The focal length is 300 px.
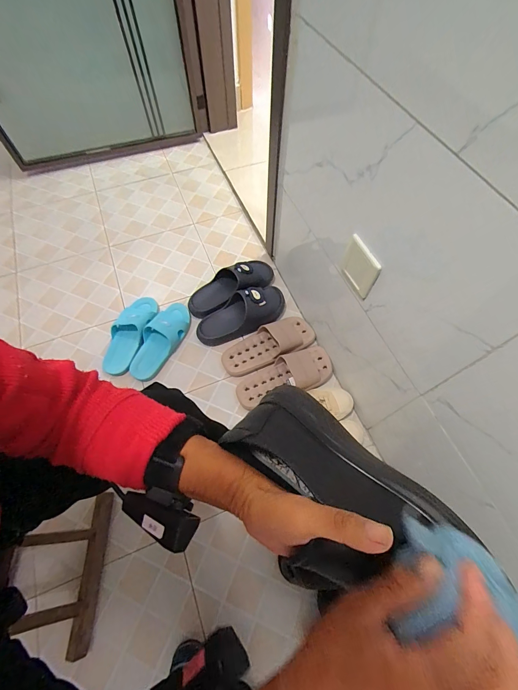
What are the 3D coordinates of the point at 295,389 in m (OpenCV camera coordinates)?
(0.039, 0.048, 0.326)

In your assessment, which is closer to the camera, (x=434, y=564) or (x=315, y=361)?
(x=434, y=564)

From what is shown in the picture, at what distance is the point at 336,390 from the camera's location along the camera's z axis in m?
0.795

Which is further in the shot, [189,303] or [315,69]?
[189,303]

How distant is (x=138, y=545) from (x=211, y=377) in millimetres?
414

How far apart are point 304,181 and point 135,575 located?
973 mm

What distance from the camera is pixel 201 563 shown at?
25.93 inches

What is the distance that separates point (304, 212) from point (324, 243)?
0.386 ft

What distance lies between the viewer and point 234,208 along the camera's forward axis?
3.771 ft

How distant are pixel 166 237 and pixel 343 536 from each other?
1.104m

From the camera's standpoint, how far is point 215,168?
1.269 meters

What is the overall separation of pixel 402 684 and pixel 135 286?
1049mm

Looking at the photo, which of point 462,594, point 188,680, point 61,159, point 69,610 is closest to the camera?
point 462,594

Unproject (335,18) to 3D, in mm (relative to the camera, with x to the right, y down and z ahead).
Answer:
(141, -598, 557)

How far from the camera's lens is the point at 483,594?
6.70 inches

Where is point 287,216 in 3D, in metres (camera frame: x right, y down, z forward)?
(0.082, -0.364, 0.866)

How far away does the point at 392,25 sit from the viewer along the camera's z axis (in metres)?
0.671

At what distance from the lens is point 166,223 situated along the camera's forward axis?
1131 millimetres

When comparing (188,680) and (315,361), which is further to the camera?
(315,361)

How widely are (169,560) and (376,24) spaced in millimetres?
1216

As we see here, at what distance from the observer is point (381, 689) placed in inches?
6.16

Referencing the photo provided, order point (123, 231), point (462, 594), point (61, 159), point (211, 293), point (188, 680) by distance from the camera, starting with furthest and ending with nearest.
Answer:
1. point (61, 159)
2. point (123, 231)
3. point (211, 293)
4. point (188, 680)
5. point (462, 594)

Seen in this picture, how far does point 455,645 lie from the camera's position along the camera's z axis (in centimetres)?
15.5
